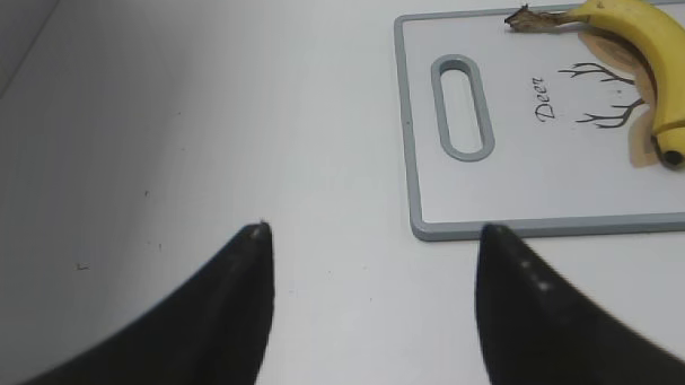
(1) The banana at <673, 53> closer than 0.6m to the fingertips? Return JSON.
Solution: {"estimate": true}
